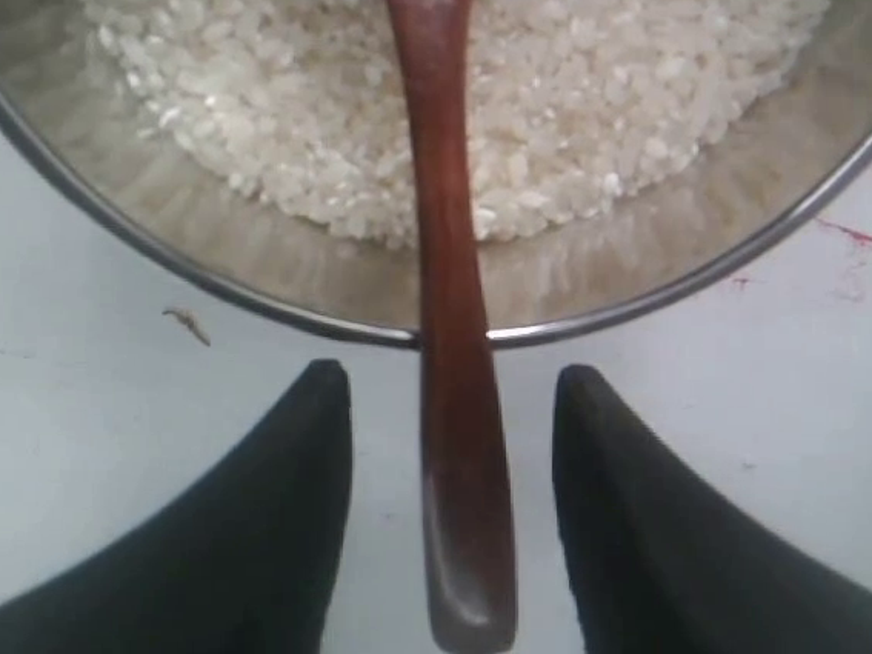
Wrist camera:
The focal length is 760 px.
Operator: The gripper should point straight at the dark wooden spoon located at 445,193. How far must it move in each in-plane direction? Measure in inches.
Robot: 0.0 inches left and 1.6 inches up
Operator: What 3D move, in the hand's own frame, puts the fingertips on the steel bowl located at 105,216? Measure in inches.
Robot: 1.9 inches left, 1.5 inches up and 0.0 inches back
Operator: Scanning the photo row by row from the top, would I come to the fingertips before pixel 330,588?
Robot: yes
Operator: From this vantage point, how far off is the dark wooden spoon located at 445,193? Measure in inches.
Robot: 4.3 inches
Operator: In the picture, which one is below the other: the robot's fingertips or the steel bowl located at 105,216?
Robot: the robot's fingertips
